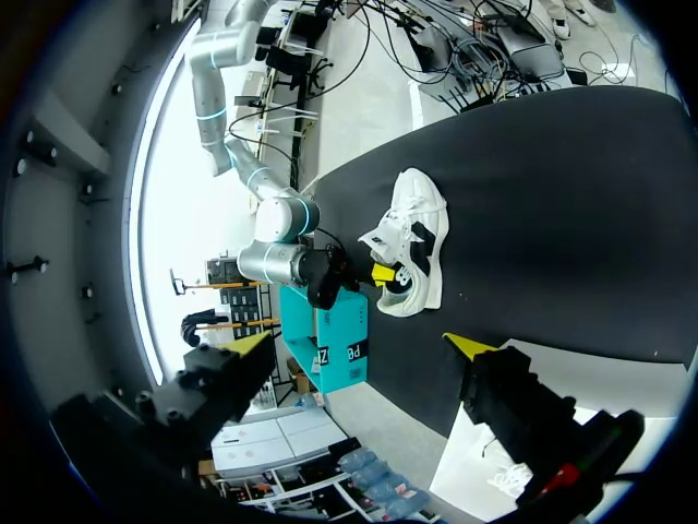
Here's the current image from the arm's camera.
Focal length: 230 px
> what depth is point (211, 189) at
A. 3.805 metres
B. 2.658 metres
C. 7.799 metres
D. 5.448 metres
B
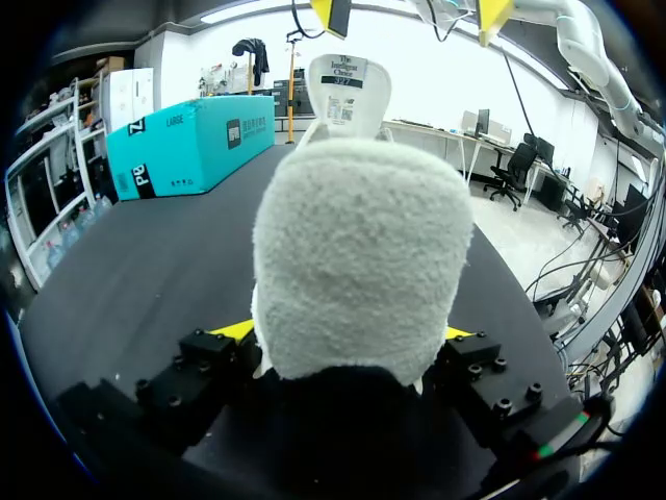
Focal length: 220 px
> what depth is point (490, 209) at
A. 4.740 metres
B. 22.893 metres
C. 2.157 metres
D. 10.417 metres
C
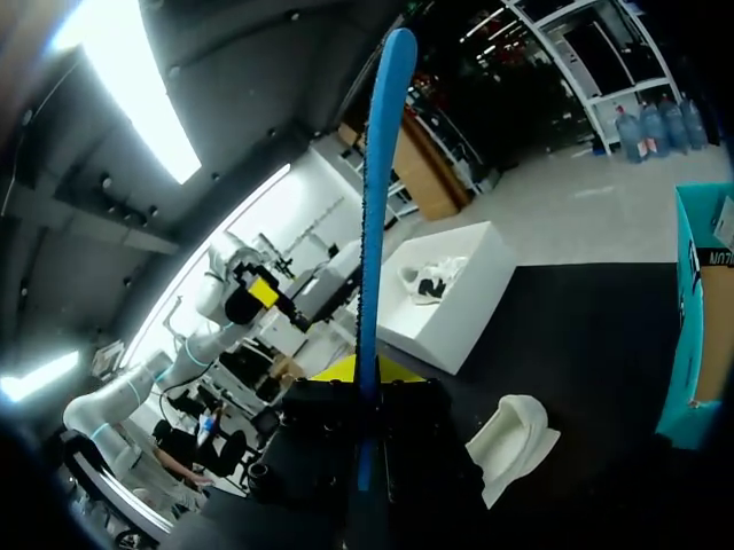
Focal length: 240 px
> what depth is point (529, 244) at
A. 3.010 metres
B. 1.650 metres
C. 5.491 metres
B
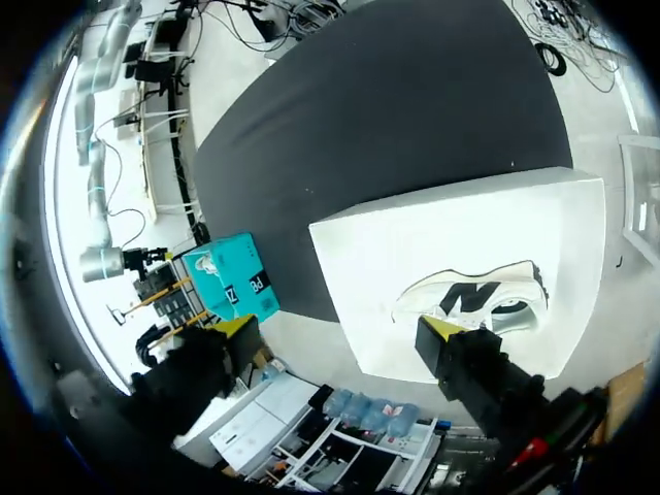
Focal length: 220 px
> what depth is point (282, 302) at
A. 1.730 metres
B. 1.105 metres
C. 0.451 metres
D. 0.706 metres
D
